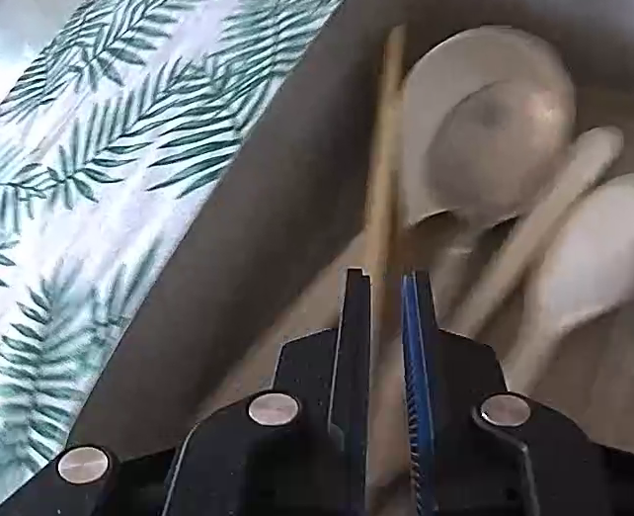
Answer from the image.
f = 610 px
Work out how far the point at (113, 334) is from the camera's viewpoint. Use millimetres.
241 mm.
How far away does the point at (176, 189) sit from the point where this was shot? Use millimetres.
269 mm.
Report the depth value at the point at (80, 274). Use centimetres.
26.8 cm.
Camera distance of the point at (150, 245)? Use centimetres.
25.8 cm.
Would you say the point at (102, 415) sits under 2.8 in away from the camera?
No.
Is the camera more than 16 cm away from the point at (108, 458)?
No.
